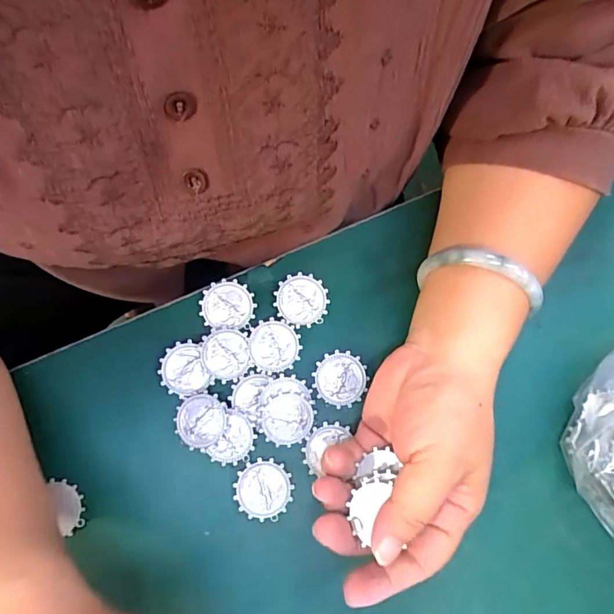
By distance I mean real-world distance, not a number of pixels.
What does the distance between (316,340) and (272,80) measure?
0.15m

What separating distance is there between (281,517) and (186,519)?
0.06 metres

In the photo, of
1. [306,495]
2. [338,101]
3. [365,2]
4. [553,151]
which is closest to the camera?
[365,2]

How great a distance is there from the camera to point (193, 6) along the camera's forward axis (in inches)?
7.14

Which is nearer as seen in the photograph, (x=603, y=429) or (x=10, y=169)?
(x=10, y=169)

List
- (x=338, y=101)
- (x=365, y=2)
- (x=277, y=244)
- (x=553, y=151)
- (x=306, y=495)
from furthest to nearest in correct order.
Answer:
(x=277, y=244)
(x=306, y=495)
(x=553, y=151)
(x=338, y=101)
(x=365, y=2)

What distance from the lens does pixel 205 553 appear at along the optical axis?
0.865 ft

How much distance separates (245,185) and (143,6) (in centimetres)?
8.4

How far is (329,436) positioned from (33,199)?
0.654ft

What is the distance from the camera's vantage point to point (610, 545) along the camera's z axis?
26.8 centimetres

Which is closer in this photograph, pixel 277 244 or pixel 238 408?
pixel 238 408

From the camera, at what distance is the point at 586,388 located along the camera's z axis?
0.906 ft

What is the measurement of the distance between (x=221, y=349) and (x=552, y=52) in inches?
9.52

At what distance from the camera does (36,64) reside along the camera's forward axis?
17.7cm

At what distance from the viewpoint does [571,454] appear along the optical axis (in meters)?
0.28

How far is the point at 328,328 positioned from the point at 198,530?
142 mm

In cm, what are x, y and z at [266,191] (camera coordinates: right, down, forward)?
(-2.1, -6.0, 23.8)

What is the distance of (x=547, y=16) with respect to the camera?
0.21m

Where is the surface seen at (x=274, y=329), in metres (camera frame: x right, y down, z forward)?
(-0.020, 0.014, 0.287)

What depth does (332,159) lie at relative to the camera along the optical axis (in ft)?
0.76

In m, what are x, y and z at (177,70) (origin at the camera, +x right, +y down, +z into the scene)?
(-0.056, -0.102, 0.196)

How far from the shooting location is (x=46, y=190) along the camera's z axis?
7.99 inches

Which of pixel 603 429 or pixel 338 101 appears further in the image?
pixel 603 429
